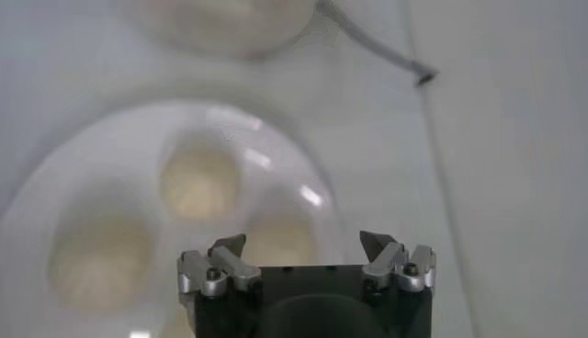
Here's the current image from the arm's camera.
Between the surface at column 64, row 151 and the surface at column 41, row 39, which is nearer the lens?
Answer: The surface at column 64, row 151.
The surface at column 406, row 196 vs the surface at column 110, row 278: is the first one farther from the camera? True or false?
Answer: True.
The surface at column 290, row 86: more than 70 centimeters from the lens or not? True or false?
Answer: False.
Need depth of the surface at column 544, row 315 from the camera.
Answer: 33.2 centimeters.
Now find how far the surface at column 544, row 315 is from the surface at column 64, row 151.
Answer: 53.0 centimeters.
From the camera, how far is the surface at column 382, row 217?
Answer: 39.6 centimeters.
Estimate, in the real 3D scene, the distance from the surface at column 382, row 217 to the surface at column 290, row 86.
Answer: 21.6 centimeters.
